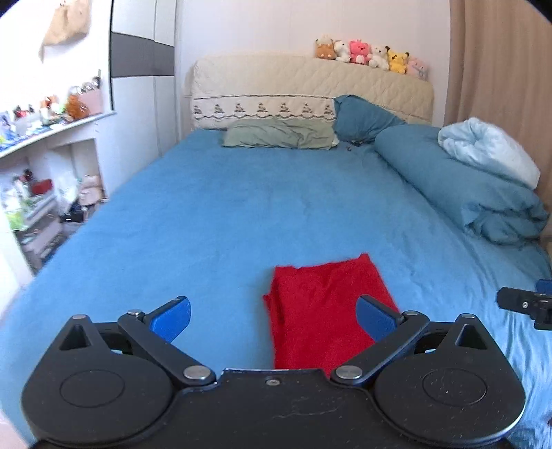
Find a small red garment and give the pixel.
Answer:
(324,311)

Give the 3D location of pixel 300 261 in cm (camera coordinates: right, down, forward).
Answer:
(6.1, 4.5, 54.7)

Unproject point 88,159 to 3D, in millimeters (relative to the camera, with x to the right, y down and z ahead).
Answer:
(-925, -408, 992)

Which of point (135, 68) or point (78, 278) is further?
point (135, 68)

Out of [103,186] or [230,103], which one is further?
[230,103]

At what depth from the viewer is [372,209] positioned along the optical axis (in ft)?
2.478

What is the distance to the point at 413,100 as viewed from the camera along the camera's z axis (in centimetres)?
142.3

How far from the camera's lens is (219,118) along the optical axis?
64.57 inches

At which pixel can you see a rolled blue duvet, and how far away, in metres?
[462, 186], 0.627 metres

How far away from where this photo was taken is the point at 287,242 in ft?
1.990

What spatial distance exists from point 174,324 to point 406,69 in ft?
6.834

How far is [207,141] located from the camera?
1.417 m

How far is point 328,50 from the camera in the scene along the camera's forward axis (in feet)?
4.555

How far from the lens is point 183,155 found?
3.869 ft

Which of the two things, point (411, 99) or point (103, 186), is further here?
point (411, 99)

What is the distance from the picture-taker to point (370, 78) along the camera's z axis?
1.417 meters

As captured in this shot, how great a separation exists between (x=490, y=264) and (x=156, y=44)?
2002mm

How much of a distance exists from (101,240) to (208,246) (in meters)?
0.304

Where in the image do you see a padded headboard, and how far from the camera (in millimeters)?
[310,90], 1505 millimeters

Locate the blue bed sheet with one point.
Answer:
[241, 214]

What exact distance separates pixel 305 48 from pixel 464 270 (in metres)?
1.729

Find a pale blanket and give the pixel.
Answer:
(489, 152)
